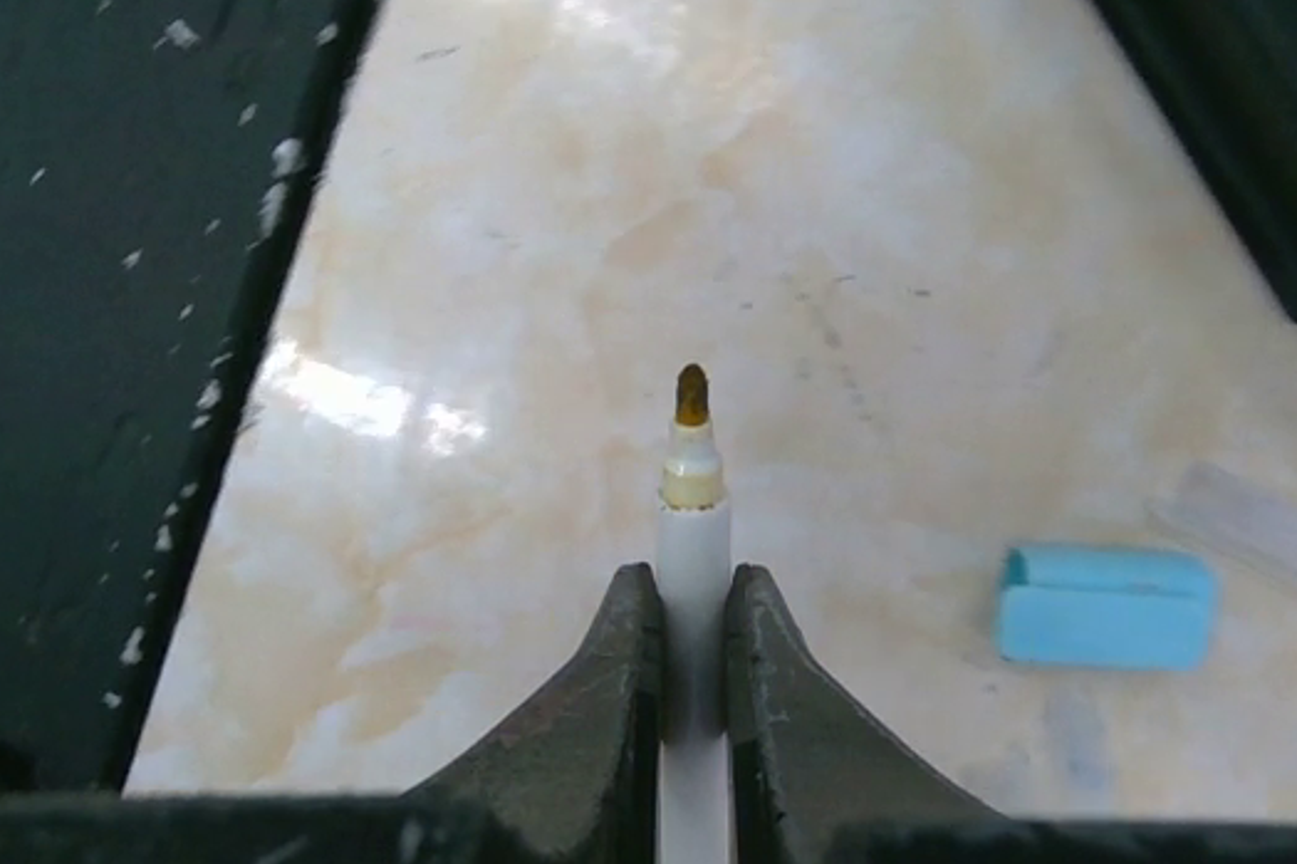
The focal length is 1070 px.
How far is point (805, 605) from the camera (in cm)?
21.4
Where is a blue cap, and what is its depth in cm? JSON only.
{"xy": [1107, 607], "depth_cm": 20.0}
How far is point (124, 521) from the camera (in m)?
0.200
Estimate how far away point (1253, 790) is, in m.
0.232
